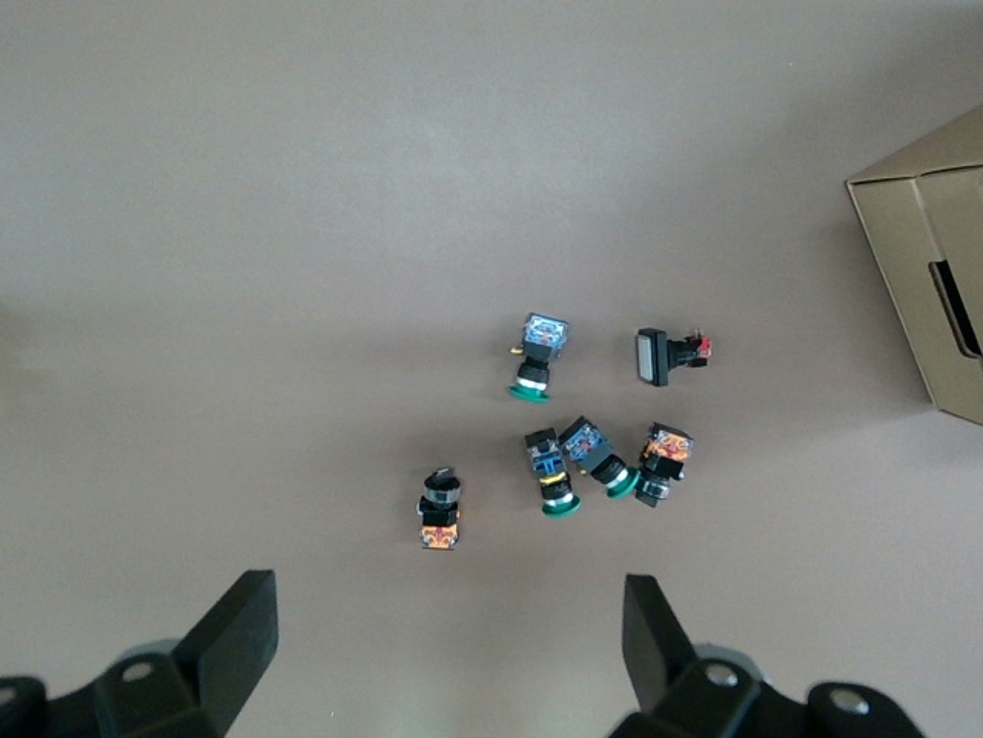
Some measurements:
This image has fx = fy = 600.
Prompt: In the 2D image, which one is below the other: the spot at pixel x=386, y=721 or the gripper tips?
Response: In the 2D image, the spot at pixel x=386, y=721 is below the gripper tips.

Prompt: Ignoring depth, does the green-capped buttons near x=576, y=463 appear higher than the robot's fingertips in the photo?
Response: Yes.

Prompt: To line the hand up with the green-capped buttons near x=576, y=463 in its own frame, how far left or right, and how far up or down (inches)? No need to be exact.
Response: The in-plane displacement from the gripper axis to the green-capped buttons near x=576, y=463 amounts to 4 inches to the right and 3 inches down.

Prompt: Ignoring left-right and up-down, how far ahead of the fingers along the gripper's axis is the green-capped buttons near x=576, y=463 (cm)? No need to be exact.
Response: Along where the gripper points, the separation between its tips and the green-capped buttons near x=576, y=463 is 40 centimeters.

